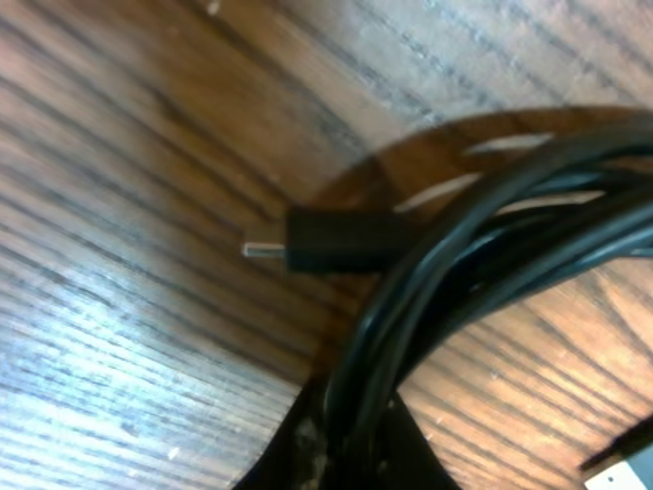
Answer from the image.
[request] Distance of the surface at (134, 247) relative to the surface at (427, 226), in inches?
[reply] 2.0 inches
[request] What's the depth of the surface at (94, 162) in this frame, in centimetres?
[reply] 7.2 centimetres
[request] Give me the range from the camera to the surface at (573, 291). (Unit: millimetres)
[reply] 94 millimetres
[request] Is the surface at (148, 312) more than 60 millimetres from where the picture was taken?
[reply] yes
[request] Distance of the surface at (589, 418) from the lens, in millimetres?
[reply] 113 millimetres
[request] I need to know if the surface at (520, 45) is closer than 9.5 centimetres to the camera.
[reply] yes
